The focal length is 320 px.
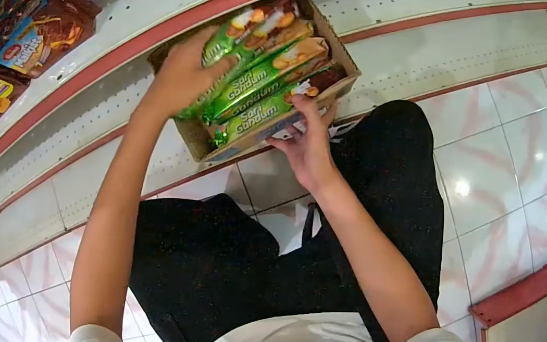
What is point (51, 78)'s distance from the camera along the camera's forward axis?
1.056 ft

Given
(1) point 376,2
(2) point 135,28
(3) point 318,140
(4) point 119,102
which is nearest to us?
(2) point 135,28

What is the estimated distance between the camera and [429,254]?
0.457 metres

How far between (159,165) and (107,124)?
286 millimetres

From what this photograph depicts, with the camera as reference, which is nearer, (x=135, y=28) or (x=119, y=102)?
(x=135, y=28)

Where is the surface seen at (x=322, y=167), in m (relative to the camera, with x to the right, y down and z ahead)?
(0.064, -0.005, 0.412)

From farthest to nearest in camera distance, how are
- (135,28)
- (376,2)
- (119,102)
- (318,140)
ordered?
(119,102), (376,2), (318,140), (135,28)

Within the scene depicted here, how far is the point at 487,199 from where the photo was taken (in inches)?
34.53

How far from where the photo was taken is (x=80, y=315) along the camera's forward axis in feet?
0.931

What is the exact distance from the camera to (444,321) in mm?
912

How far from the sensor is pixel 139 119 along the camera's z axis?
0.329 metres

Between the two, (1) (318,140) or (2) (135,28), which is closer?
(2) (135,28)

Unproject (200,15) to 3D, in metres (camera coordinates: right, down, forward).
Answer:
(-0.079, -0.172, 0.316)

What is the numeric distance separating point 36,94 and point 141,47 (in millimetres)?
166

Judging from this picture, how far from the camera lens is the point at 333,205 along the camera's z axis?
0.411 m

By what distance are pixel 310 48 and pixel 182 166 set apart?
1.750ft

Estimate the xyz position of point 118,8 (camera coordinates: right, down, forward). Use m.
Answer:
(-0.184, -0.199, 0.315)

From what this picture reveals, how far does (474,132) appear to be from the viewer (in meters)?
0.893

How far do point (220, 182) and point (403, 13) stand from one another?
71.0 cm

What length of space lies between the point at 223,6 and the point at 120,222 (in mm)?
256

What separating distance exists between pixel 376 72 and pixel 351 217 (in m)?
0.530

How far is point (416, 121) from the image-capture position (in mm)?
489
